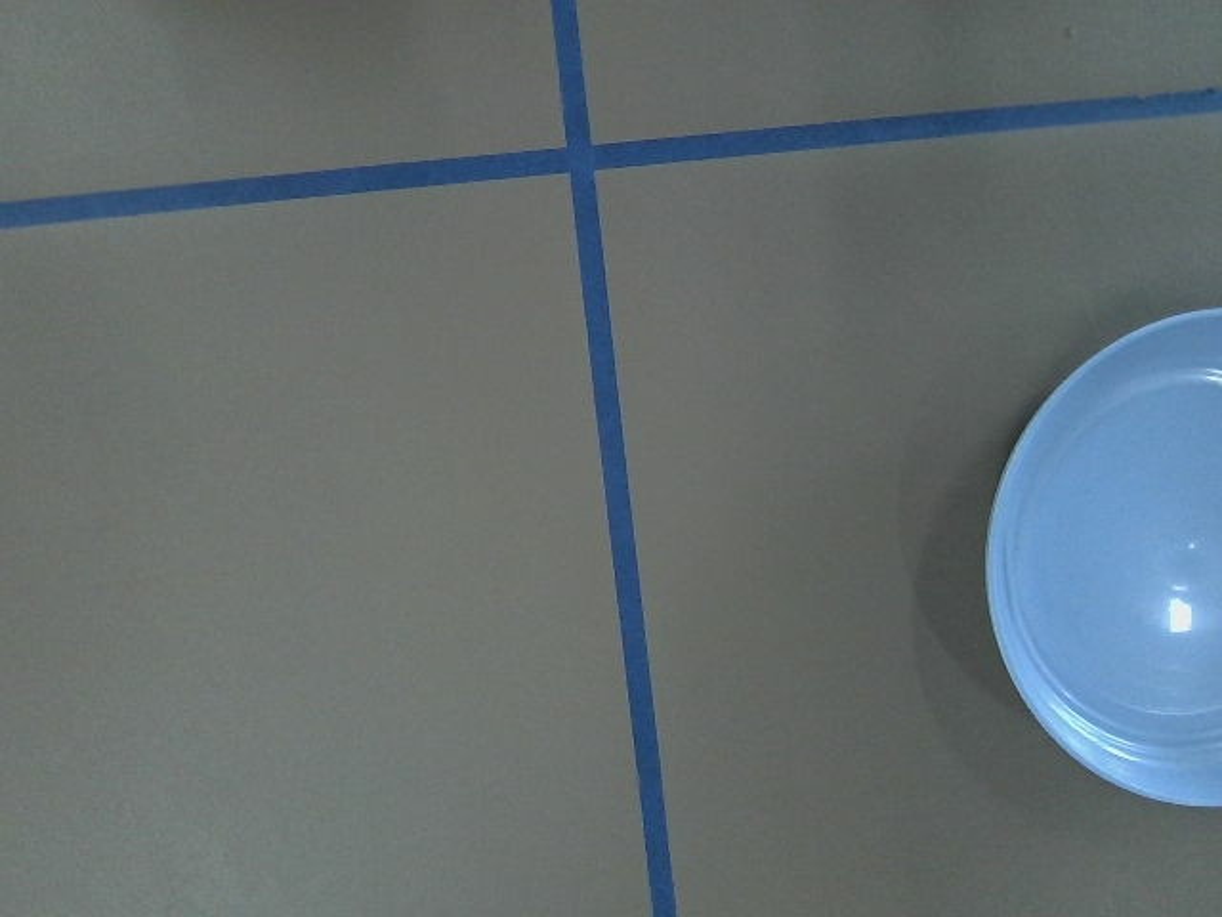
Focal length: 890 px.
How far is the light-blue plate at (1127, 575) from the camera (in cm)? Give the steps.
Real size: about 17.4 cm
Edges: (1103, 348), (1103, 778)
Apparent size = 778 - 348 = 430 px
Depth = focal length * real size / apparent size = 890 * 17.4 / 430 = 36.0 cm
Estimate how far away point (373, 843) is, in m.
0.365
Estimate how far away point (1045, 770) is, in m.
0.387
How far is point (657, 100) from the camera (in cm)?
35.7
